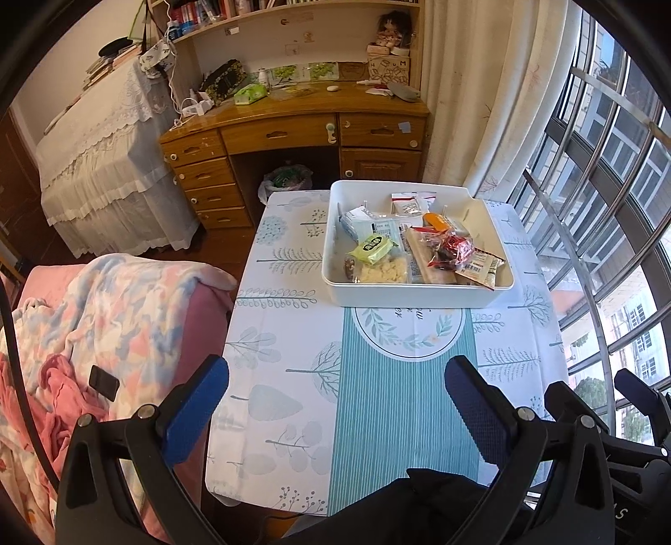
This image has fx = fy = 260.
Identify the one closer to the camera: the surface at (293, 323) or the surface at (225, 149).
Answer:
surface at (293, 323)
Identify the one closer to the camera: the surface at (365, 175) or the surface at (547, 231).
Answer:
surface at (547, 231)
Identify the one closer to the camera: the surface at (346, 79) or the surface at (466, 195).
Answer:
surface at (466, 195)
Taking 0.6 m as the threshold, is the surface at (500, 247) beyond it from the camera?
Answer:
nope
What distance is there between the surface at (365, 175) and the surface at (225, 149) in m?
Answer:
0.621
